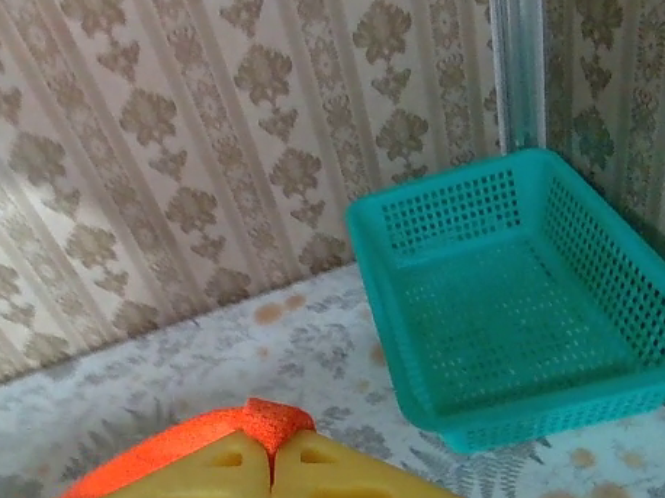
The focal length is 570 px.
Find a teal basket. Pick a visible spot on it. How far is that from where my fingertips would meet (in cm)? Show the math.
Where the fingertips would meet: at (269, 459), depth: about 9.3 cm
Teal basket: at (530, 320), depth: about 62.1 cm
Forward = object depth - fingertip depth = 62.1 - 9.3 = 52.8 cm
Right of the fingertips: about 29.4 cm
Down from the fingertips: about 4.9 cm
Total distance = sqrt(forward^2 + right^2 + down^2) = sqrt(52.8^2 + 29.4^2 + 4.9^2) = 60.6 cm
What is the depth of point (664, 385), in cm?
43.0
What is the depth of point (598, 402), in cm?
46.7
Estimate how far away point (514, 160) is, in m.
0.69
